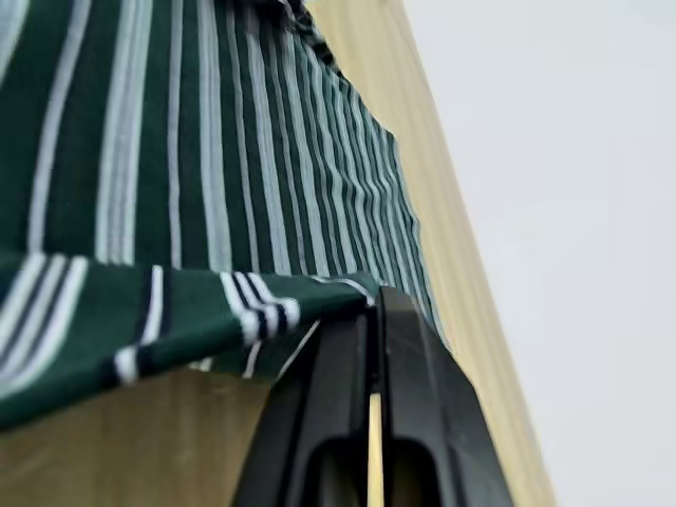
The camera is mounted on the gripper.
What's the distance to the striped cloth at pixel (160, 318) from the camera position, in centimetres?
7.6 centimetres.
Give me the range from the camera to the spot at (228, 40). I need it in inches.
Estimated at 7.1 inches.
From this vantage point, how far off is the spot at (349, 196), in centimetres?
It's 25.5 centimetres away.
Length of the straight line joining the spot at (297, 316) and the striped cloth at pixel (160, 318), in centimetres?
Roughly 3.3 centimetres in a straight line.
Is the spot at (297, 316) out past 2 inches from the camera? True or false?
true
